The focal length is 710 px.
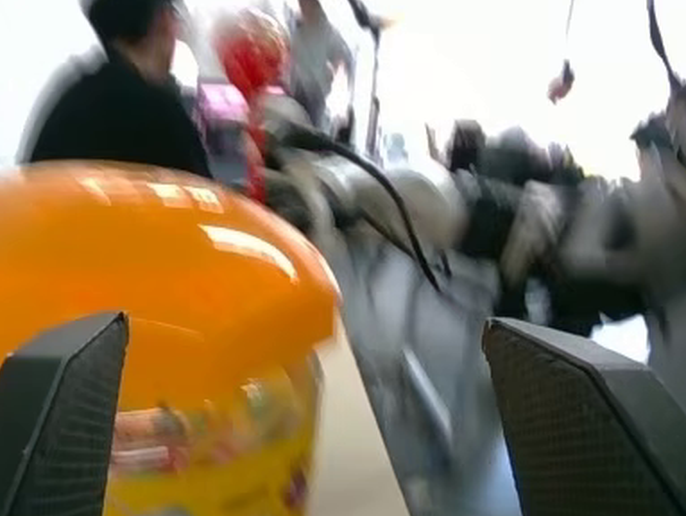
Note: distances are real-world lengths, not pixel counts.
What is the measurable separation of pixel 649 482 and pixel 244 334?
4.62 inches

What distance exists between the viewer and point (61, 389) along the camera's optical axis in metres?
0.070

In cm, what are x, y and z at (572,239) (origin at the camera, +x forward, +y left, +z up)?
(45.6, -14.0, 1.1)

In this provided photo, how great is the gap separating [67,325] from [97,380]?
12 millimetres

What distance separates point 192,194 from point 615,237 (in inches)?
12.55

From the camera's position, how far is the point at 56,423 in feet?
0.221

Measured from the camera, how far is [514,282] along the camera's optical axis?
0.463 meters

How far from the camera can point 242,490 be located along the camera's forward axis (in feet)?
0.591

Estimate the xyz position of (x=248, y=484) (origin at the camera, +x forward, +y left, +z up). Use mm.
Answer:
(180, 25, -59)

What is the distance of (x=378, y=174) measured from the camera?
460mm

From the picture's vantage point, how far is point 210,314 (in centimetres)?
16.8

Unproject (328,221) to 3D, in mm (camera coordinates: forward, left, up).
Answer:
(437, 10, 22)

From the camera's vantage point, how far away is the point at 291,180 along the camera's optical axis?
0.434 m

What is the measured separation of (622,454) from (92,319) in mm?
67

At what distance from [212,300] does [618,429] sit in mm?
116

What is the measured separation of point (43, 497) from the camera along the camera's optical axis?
6.3 centimetres

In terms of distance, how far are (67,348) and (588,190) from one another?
1.420 ft

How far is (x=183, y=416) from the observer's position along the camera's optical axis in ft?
0.545
